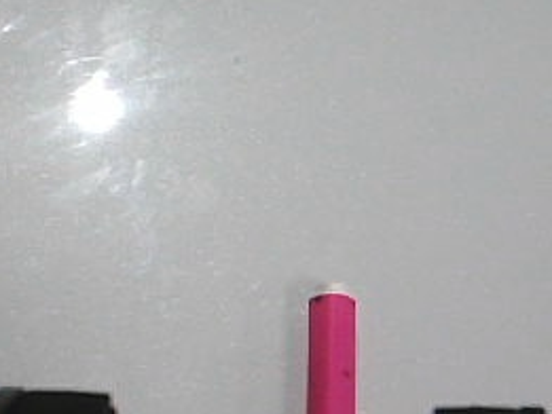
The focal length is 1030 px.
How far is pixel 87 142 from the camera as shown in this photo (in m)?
0.37

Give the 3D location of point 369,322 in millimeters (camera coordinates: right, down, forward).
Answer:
(31, 39, 347)

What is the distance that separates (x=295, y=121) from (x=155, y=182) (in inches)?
2.17

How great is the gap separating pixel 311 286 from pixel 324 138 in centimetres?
5.6

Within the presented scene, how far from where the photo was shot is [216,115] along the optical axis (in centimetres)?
37.3

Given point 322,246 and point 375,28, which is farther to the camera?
point 375,28

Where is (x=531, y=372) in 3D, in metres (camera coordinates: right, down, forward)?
(0.085, 0.055, 0.344)

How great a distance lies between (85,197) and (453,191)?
12.9 cm

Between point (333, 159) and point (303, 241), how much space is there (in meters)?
0.03

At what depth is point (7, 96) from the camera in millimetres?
372

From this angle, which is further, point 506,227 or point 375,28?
point 375,28

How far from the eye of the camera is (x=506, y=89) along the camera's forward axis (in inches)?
15.06

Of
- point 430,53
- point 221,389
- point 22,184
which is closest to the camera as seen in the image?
point 221,389

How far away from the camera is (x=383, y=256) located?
1.169 feet

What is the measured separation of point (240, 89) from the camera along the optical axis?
377 mm

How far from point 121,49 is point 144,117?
2.9cm

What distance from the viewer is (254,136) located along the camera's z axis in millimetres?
371

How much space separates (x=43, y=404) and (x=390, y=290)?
249 mm

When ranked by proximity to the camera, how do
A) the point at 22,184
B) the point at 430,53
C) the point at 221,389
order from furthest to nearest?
the point at 430,53
the point at 22,184
the point at 221,389

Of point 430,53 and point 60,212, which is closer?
point 60,212

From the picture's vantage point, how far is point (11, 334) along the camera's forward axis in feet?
1.11

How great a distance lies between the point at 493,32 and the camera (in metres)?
0.39

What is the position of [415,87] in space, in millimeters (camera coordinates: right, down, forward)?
(51, -44, 381)
